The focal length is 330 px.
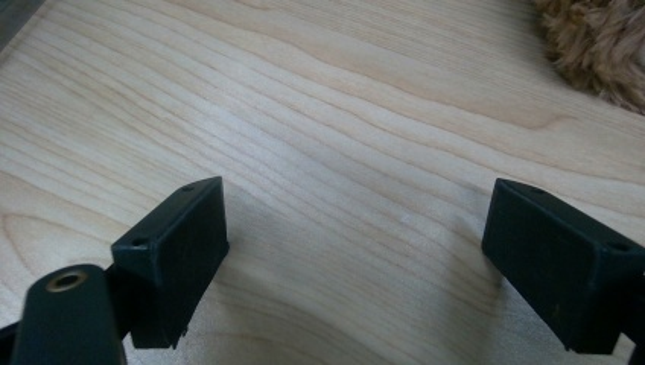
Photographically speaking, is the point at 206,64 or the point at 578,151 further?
the point at 206,64

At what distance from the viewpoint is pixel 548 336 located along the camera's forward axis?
0.09 m

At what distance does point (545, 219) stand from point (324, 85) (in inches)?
3.59

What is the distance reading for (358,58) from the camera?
139 millimetres

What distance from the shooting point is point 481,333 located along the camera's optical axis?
0.09m

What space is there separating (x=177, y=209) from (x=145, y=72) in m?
0.09

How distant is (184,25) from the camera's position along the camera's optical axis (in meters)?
0.15

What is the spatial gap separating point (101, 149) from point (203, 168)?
4.0 cm

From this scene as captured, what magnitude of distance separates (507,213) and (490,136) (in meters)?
0.05

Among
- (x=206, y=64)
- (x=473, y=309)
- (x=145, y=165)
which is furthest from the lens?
(x=206, y=64)

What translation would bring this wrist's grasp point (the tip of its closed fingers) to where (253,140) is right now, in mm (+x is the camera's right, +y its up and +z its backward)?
(-34, 22, -9)

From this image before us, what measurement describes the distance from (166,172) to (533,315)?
0.12 meters

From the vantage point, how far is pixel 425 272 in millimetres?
100

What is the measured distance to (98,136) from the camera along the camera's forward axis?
0.12m

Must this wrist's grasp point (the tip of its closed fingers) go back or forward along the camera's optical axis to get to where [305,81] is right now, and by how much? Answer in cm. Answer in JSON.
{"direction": "forward", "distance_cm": 2.2}

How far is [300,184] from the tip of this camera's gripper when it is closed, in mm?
17

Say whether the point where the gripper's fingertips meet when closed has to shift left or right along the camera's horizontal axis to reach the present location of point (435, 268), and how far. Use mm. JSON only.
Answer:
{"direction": "right", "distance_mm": 26}

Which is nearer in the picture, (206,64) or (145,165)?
(145,165)

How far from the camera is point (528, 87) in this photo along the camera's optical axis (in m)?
0.13

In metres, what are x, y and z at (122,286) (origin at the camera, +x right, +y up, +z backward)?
(-0.037, -0.019, -0.060)

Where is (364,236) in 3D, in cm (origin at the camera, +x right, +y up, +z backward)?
(1.3, -1.7, -10.5)

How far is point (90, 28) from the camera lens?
0.15 meters

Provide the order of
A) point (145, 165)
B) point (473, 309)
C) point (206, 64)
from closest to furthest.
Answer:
point (473, 309), point (145, 165), point (206, 64)

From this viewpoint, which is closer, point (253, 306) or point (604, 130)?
point (253, 306)

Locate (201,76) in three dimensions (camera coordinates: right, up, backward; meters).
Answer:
(-0.050, 0.043, -0.136)

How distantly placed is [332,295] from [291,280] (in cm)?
1.3

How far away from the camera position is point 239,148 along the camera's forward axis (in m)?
0.12
